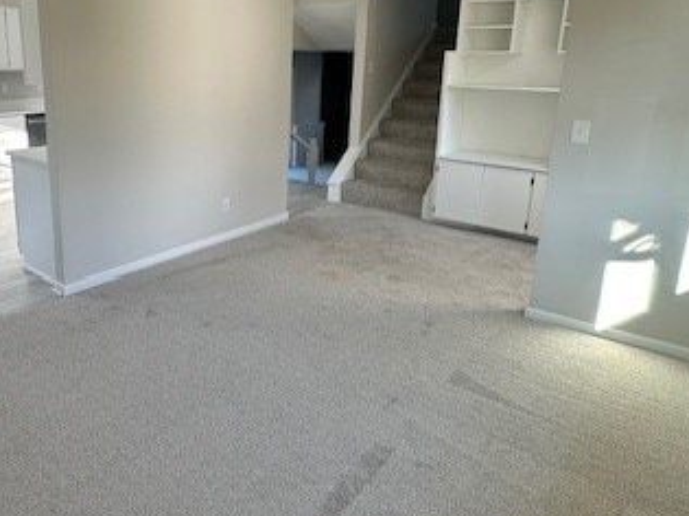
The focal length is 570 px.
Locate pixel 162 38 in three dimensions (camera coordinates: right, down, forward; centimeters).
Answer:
(-127, -155, 368)

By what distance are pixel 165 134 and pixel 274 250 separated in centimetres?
130

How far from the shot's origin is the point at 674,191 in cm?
330

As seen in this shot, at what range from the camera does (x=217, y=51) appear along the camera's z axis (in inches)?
165

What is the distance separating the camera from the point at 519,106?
5599 mm

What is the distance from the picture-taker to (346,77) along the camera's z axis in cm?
820

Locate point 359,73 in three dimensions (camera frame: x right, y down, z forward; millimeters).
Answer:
(112, -1974, 6052)

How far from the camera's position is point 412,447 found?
2.53m

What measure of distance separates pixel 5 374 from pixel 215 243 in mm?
2264

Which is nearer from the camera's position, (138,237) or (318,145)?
(138,237)

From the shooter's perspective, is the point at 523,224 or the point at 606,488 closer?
the point at 606,488

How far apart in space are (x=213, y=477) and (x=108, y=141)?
7.62ft

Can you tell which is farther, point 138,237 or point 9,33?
point 9,33

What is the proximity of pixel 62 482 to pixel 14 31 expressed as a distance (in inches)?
225

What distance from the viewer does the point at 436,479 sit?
7.77 ft

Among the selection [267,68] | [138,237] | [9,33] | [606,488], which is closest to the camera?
[606,488]

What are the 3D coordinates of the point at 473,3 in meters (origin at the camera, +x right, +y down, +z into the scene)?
(1.08, -2.28, 5.24)

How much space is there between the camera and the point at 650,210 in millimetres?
3379

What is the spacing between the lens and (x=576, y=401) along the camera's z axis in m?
3.01

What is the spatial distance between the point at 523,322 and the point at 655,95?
1400 mm

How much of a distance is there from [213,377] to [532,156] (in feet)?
12.8

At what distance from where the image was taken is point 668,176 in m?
3.29

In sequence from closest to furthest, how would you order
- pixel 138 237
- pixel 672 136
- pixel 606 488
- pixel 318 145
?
pixel 606 488 < pixel 672 136 < pixel 138 237 < pixel 318 145
